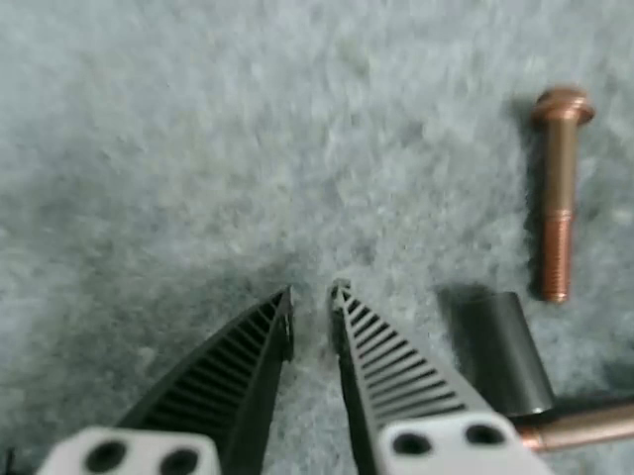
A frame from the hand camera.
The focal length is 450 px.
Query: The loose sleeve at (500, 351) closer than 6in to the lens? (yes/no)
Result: Yes.
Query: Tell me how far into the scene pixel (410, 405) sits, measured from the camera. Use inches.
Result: 3.3in.
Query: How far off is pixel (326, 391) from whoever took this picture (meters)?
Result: The camera is 0.143m from pixel (326, 391).
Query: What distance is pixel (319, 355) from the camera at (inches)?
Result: It's 5.8in away.
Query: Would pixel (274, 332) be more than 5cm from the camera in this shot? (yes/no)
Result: Yes.
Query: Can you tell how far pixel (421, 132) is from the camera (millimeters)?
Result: Roughly 167mm from the viewpoint.
